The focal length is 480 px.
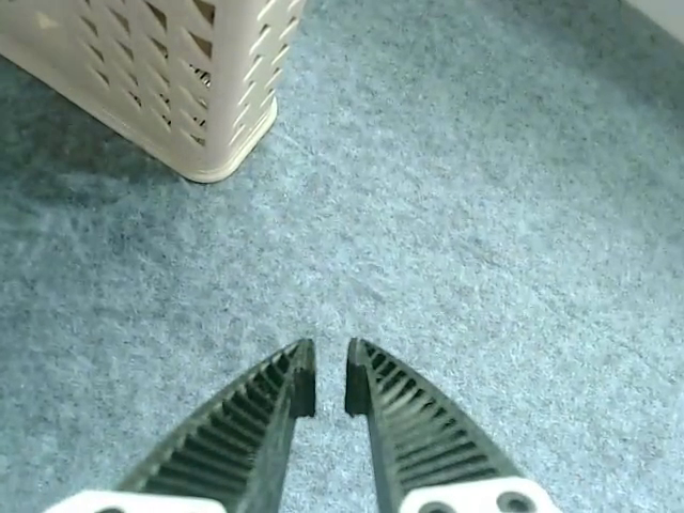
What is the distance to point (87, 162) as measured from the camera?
232 millimetres

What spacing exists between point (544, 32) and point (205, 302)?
1.001 ft

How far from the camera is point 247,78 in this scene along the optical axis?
0.19 metres

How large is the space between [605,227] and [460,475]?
0.28 meters

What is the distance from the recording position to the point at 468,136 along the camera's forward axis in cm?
30.5

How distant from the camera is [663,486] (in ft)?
0.90

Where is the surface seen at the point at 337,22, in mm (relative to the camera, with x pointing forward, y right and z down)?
(299, -9, -145)

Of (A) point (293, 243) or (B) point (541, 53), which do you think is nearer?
(A) point (293, 243)

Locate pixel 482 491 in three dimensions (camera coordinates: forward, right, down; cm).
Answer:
(7.5, 2.0, 3.6)

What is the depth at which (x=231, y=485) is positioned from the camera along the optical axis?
8.0cm

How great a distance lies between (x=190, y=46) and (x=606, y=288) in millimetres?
272

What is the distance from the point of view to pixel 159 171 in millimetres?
241

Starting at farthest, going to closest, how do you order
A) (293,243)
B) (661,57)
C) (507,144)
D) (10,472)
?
(661,57), (507,144), (293,243), (10,472)

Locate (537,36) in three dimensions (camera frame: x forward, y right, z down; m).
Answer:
(0.349, 0.133, -0.159)

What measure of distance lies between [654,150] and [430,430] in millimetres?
347

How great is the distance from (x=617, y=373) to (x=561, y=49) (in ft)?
0.75

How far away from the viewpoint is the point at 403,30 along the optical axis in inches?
12.33

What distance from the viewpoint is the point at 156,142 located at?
239 millimetres

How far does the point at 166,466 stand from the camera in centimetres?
8.3

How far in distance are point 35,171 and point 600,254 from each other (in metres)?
0.32

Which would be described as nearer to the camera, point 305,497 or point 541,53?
point 305,497

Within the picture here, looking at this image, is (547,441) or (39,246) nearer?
(39,246)

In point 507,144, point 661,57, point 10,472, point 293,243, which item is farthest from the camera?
point 661,57
